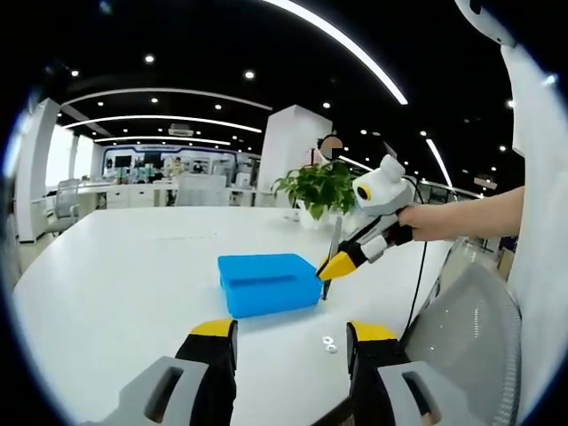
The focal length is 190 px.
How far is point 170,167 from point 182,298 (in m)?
5.061

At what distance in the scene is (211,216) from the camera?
0.857 meters

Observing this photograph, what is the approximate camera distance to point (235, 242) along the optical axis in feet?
1.843

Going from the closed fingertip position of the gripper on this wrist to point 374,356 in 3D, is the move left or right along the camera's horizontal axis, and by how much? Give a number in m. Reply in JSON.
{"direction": "right", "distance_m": 0.031}

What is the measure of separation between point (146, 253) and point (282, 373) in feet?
1.397

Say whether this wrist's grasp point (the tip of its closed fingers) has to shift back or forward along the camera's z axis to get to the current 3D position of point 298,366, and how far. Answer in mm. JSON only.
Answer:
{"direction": "forward", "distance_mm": 68}

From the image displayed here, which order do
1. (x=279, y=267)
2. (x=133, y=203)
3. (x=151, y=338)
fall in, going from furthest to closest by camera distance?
(x=133, y=203)
(x=279, y=267)
(x=151, y=338)

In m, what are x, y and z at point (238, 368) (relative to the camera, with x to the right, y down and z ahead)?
(-0.063, 0.156, 0.164)

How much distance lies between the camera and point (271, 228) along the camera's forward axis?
2.617 feet

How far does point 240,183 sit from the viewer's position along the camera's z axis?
132.91 inches

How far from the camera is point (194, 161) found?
414.6 cm

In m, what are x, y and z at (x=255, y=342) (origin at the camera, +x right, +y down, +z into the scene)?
(-0.052, 0.146, 0.213)

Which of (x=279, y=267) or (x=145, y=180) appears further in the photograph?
(x=145, y=180)

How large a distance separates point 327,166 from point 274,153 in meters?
2.671

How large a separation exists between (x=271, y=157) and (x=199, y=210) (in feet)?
8.653

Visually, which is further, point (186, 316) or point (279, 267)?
point (279, 267)

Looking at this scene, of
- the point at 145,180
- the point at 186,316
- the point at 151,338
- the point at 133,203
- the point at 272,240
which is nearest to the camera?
the point at 151,338

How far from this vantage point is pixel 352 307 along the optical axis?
0.320 metres

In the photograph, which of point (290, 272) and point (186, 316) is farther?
point (290, 272)

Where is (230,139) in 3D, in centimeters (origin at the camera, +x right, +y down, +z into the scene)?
(-168.9, -241.2, 432.8)

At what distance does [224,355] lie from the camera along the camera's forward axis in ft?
0.214

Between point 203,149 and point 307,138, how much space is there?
2.887 meters

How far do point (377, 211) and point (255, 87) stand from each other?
3378mm

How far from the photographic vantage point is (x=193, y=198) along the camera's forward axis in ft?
4.988

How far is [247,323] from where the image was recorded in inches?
9.65

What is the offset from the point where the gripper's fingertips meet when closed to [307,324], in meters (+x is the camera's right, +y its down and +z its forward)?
(0.017, 0.085, 0.148)

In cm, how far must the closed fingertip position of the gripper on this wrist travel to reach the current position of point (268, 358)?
12.7
